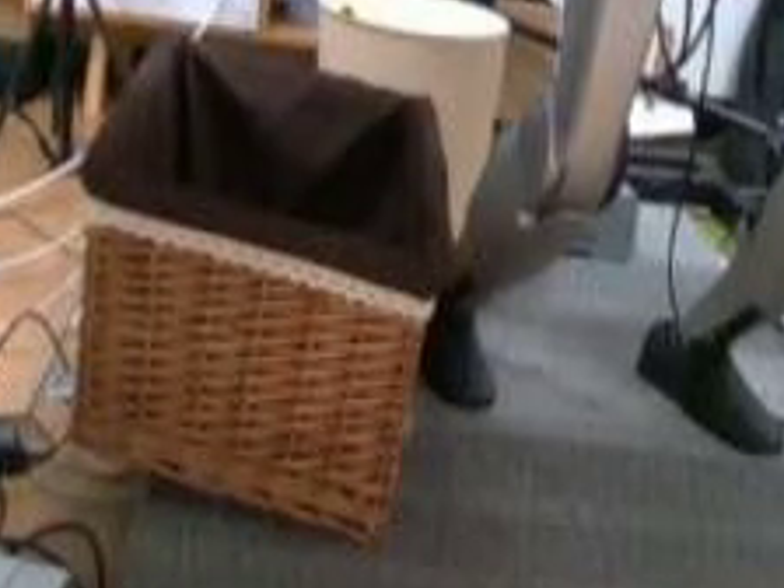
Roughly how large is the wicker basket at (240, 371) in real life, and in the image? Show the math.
Actual size ≈ 28.5 cm
Edge pixels: (86, 322), (407, 424)
Apparent size = √((407 - 86)² + (424 - 322)²) = 337 px
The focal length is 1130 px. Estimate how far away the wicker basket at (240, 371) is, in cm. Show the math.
Depth = focal length × actual size / apparent size = 1130 × 28.5 / 337 = 95.6 cm
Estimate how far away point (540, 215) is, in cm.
108.7
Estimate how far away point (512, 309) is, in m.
1.49
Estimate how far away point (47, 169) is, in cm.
209.6
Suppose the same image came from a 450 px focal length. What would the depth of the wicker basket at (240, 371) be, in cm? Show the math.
Depth = focal length × actual size / apparent size = 450 × 28.5 / 337 = 38.1 cm
